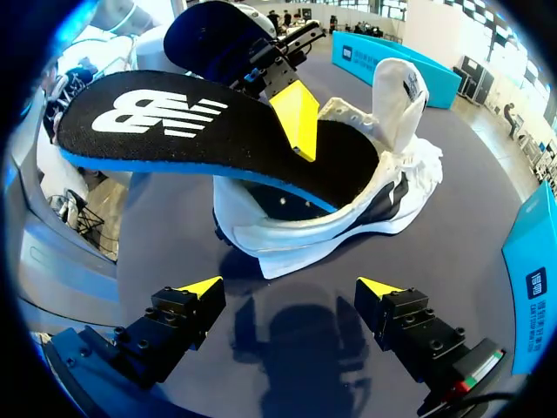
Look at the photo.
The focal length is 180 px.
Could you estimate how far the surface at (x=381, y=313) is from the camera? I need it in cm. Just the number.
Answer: 7.2
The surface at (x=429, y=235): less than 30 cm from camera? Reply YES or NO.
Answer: YES
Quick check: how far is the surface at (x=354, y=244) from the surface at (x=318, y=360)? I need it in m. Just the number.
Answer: 0.133
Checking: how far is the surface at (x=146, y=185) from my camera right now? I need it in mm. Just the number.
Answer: 261
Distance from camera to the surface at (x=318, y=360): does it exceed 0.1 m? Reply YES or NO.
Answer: YES
